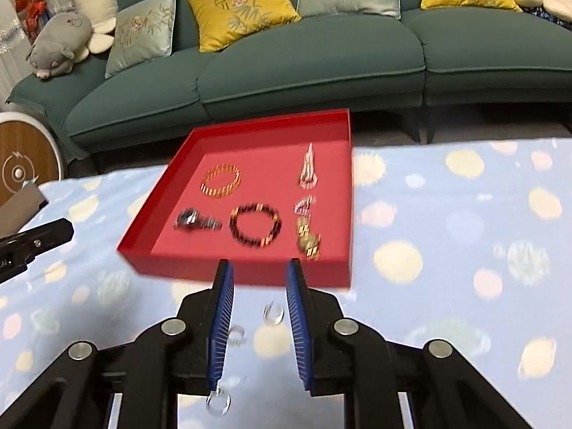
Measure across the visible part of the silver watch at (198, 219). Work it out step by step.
Actual size ≈ 4.8 cm
Opposite edges: (176, 219), (216, 219)
Size in the image = 216 - 176 = 40 px
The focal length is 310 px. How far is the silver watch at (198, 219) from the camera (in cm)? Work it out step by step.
Depth = focal length · actual size / size in the image = 310 · 4.8 / 40 = 37.2 cm
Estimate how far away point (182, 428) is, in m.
0.19
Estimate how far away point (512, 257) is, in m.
0.22
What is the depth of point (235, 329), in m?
0.26
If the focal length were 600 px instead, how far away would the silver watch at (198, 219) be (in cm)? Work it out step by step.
Depth = focal length · actual size / size in the image = 600 · 4.8 / 40 = 72.0 cm
